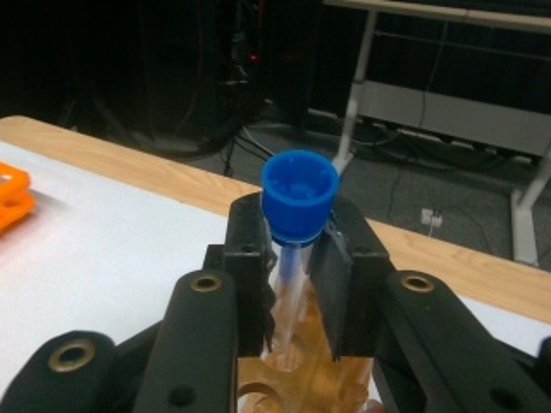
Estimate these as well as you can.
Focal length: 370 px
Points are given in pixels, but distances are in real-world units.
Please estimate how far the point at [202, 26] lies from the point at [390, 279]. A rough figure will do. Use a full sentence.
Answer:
The point at [202, 26] and the point at [390, 279] are 5 ft apart.
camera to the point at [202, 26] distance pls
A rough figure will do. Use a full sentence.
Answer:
Along the camera's viewing axis, the point at [202, 26] is 4 ft out.
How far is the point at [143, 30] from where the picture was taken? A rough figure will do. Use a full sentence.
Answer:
The camera is separated from the point at [143, 30] by 4 ft.
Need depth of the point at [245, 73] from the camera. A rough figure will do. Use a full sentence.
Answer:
The distance between the lens and the point at [245, 73] is 6 ft.
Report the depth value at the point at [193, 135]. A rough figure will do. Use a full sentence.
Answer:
The point at [193, 135] sits 5 ft from the camera.
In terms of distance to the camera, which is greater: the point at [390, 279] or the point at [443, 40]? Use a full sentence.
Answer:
Seen from the camera, of the point at [390, 279] and the point at [443, 40] the further one is the point at [443, 40].
